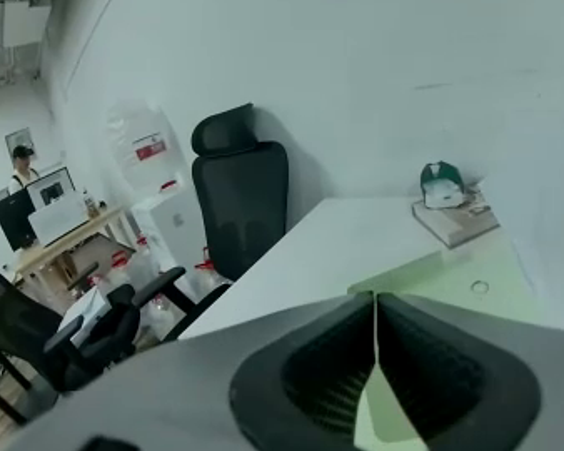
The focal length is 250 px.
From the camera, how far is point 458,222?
1.475 ft

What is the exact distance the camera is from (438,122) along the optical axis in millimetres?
562

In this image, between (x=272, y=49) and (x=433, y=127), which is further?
(x=272, y=49)

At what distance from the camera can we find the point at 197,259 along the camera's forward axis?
1.576 metres

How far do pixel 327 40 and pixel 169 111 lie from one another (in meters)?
1.047

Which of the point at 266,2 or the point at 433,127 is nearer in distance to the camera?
the point at 433,127

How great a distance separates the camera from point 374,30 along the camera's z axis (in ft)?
1.746

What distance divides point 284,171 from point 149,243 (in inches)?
46.47

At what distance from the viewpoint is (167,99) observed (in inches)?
51.71

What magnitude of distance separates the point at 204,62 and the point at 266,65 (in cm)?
36.9

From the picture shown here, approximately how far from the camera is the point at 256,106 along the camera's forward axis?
944 mm

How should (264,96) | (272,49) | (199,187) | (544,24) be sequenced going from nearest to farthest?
(544,24), (272,49), (264,96), (199,187)

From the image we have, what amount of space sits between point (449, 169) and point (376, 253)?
27.4cm

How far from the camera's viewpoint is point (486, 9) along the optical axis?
0.322 m

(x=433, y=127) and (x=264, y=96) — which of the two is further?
(x=264, y=96)

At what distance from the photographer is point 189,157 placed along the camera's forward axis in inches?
56.43

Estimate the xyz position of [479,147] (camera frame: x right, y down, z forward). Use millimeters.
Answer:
(531, -197, 521)

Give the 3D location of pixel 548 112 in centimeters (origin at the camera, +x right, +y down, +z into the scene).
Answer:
(65.3, -26.0, 35.3)

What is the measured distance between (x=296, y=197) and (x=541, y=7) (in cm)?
104.9

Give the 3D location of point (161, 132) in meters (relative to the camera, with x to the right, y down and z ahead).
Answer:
(-0.713, -0.487, 1.418)

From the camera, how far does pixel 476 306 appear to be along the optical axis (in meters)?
0.324

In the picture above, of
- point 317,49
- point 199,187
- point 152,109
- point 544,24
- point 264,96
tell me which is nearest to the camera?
point 544,24

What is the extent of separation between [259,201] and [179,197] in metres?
0.720
